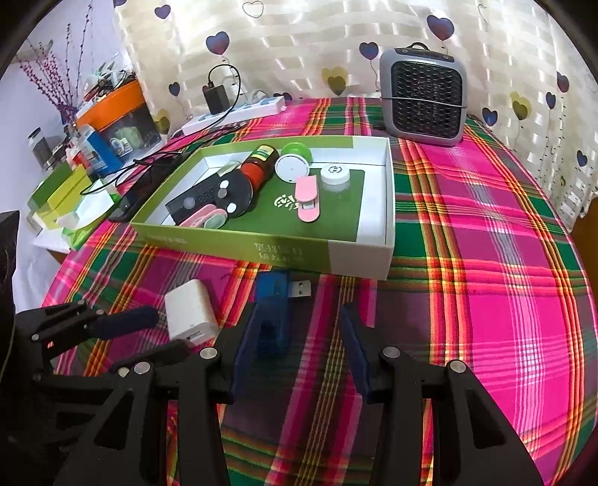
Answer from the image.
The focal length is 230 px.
**Tell me the distance between the camera and the translucent blue usb stick located at [274, 298]. Give it in inches.**
From the lens, the translucent blue usb stick located at [274, 298] is about 5.3 inches away.

**How far from the translucent blue usb stick located at [274, 298] is the spot at [421, 274], in inches?**
The direct distance between the spot at [421, 274] and the translucent blue usb stick located at [274, 298] works out to 3.9 inches.

**I need to know: is the spot at [433, 98] nearer the camera than the spot at [421, 274] is? Write 1 for yes and 0 for no.**
0

**What's the range from the camera to the spot at [118, 288], in inches?**
The depth of the spot at [118, 288] is 7.3 inches.

**Checking: how far is the spot at [118, 288] from the spot at [230, 196], in inches?**
The segment joining the spot at [118, 288] and the spot at [230, 196] has a length of 6.1 inches.

**Depth to the spot at [236, 436], please. Give it in inches.**
The spot at [236, 436] sits 3.8 inches from the camera.

**Depth to the spot at [328, 406], please. Give it in inches.**
The estimated depth of the spot at [328, 406] from the camera is 4.0 inches.

